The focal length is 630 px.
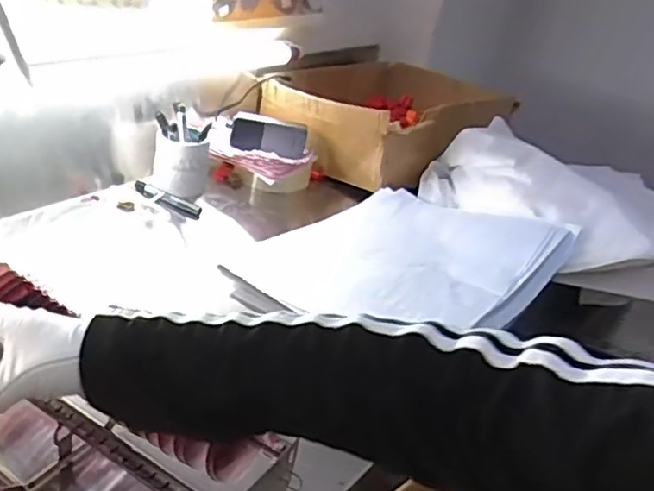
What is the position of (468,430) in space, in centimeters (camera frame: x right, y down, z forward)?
(7.0, 9.5, 33.9)

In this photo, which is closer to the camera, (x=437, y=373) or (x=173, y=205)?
(x=437, y=373)

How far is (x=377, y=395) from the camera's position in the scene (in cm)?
36.3

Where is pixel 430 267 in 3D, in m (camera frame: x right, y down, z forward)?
(0.134, 0.030, 0.901)

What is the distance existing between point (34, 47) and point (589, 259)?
0.788 metres

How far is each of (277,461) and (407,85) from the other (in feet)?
3.638

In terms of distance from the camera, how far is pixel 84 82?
873 mm

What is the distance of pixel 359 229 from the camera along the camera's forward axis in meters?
0.962

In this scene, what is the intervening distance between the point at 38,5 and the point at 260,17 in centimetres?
44.2

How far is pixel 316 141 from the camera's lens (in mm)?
1149

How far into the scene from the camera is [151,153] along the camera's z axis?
1026 millimetres

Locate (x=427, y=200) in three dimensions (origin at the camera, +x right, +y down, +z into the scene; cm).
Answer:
(15.6, -7.3, 109.6)

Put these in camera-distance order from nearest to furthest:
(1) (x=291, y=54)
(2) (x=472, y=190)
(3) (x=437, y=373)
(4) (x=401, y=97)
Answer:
(3) (x=437, y=373), (2) (x=472, y=190), (1) (x=291, y=54), (4) (x=401, y=97)

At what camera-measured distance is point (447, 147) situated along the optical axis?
116.7 cm

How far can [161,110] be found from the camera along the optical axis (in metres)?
1.033

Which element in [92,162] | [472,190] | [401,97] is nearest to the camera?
[92,162]

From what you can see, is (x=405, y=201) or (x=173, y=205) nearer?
(x=173, y=205)

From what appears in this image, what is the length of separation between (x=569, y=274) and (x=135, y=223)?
24.22 inches

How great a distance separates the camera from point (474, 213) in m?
1.043

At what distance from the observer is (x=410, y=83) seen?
1.435m

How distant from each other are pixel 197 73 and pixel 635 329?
3.155 feet

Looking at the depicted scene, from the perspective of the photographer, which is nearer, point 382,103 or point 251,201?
point 251,201

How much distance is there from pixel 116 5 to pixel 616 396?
80.5cm
